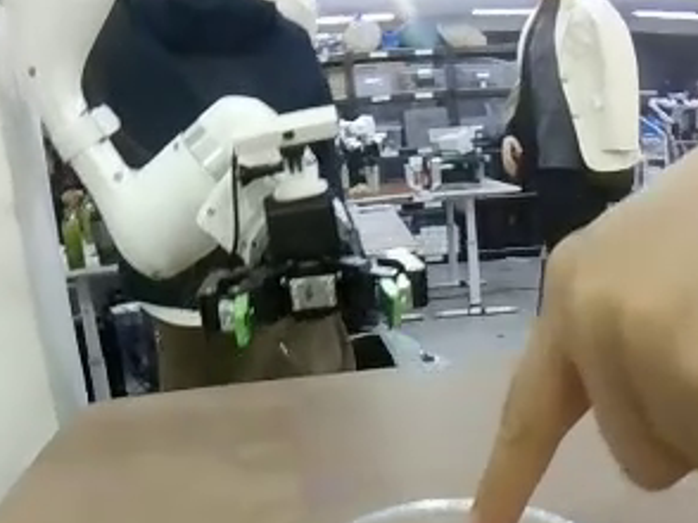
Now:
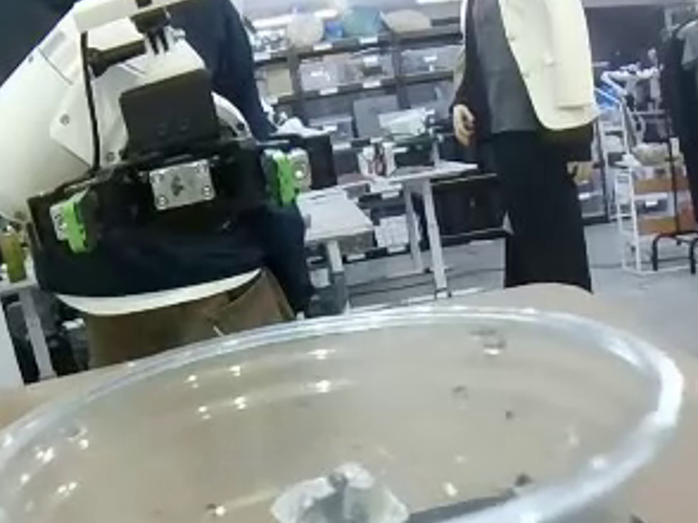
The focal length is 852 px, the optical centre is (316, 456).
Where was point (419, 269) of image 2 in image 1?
[455, 281]
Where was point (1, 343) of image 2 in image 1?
[68, 330]
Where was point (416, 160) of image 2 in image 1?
[462, 177]
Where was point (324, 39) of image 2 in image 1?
[380, 47]
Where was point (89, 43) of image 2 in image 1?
[239, 161]
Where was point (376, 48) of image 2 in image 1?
[430, 60]
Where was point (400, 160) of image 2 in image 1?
[446, 175]
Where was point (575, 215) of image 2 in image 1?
hidden
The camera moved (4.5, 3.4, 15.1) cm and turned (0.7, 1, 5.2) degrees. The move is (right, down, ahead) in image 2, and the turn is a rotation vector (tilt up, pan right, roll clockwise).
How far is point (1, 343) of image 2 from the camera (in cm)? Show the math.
In image 1: (68, 330)
Lens distortion: too large to triangulate
Depth by eye ≈ 170.2 cm
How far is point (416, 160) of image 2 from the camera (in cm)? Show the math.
In image 1: (462, 177)
Lens distortion: too large to triangulate
Depth by eye ≈ 455.7 cm
